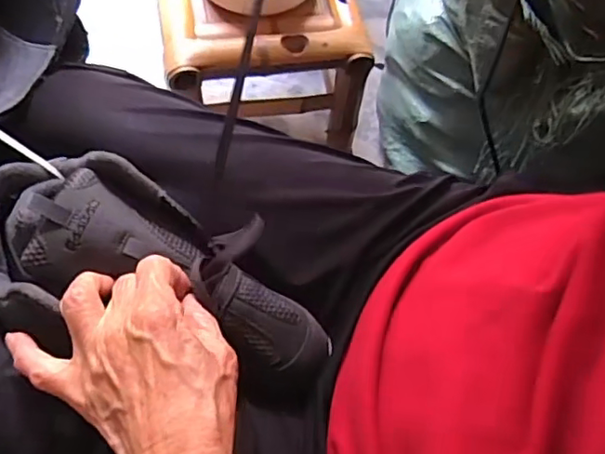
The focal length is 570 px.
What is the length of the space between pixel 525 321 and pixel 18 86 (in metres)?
0.382

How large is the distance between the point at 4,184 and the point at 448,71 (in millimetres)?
565

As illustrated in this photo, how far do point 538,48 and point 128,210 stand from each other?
1.392ft

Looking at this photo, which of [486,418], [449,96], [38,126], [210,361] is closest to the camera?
[486,418]

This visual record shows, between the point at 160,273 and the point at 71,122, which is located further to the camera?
the point at 71,122

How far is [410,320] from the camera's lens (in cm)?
32.5

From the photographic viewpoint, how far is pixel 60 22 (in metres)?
0.442

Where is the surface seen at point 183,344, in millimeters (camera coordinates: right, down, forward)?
(-60, 59, 289)

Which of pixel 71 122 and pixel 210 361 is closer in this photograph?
pixel 210 361

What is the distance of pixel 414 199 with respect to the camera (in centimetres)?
42.7

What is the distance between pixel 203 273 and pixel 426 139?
0.559 meters

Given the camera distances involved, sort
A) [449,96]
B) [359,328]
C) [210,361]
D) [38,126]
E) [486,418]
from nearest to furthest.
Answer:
[486,418], [210,361], [359,328], [38,126], [449,96]

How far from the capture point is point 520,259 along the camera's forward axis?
32.2 cm

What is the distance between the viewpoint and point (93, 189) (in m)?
0.364

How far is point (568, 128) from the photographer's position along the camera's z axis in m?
0.572

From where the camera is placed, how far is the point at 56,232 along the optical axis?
0.348 meters

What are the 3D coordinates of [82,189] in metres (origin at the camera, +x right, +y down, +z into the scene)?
(-0.139, -0.024, 0.360)

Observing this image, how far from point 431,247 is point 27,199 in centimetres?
25.8

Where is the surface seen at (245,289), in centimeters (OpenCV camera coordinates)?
(-3.7, 4.1, 37.9)

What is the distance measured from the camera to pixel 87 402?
0.294 metres

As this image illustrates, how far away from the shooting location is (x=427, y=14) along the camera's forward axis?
749mm

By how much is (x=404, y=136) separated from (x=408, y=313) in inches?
23.01

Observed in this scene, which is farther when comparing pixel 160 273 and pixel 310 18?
pixel 310 18
